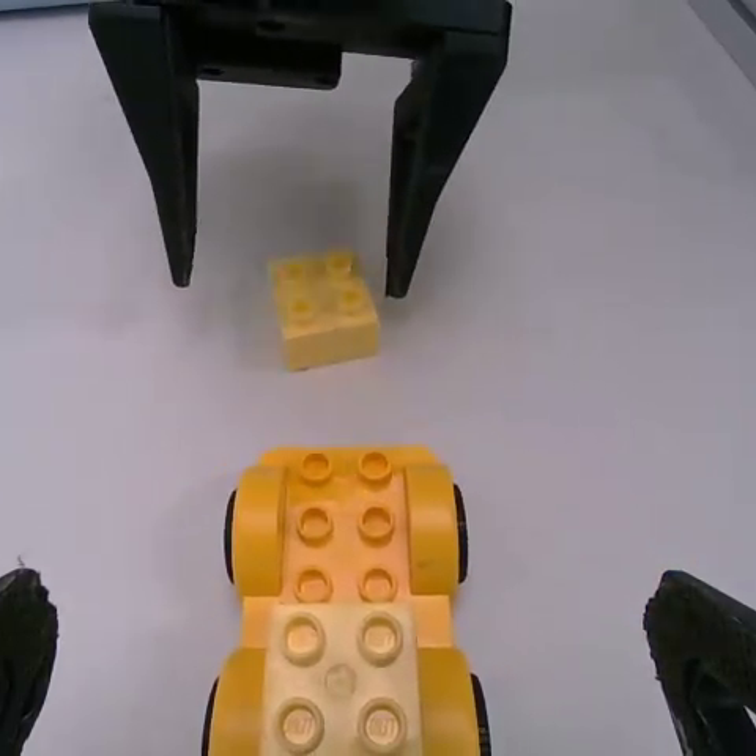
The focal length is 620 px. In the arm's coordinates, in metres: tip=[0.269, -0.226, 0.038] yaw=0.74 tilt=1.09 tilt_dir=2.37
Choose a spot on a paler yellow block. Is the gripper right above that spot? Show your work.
Paler yellow block: pixel (340, 679)
Where the gripper would land: (364, 659)
Offset right in the picture ≈ -0.005 m
Offset up in the picture ≈ -0.004 m
Picture right, in the arm's axes = (cos(yaw), sin(yaw)) = (cos(0.74), sin(0.74)) = (0.738, 0.674)
Picture up, in the arm's axes = (-sin(yaw), cos(yaw)) = (-0.674, 0.738)
Move = offset right * picture right + offset up * picture up = -0.005 * (0.738, 0.674) + (-0.004) * (-0.674, 0.738) = (-0.001, -0.006) m
Goal = tip + move = (0.269, -0.226) + (-0.001, -0.006) = (0.268, -0.232) m
Distance to move = sqrt((-0.001)^2 + (-0.006)^2) = 0.006 m
Lined up (within 0.02 m)? 0.006 < 0.02, so yes
